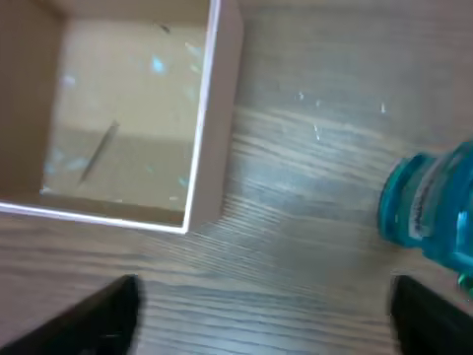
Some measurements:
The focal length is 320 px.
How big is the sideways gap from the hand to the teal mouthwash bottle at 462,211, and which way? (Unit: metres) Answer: right: 0.099
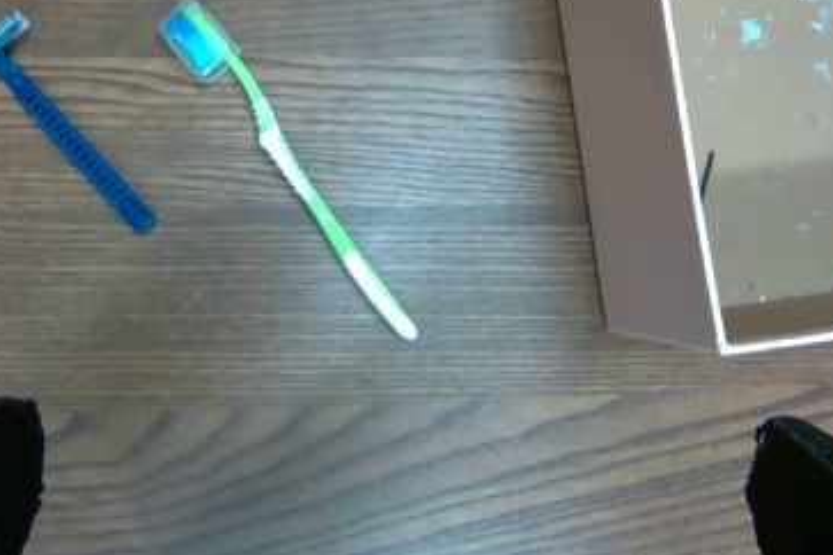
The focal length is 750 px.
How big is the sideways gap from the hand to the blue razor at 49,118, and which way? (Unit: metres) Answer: left: 0.153
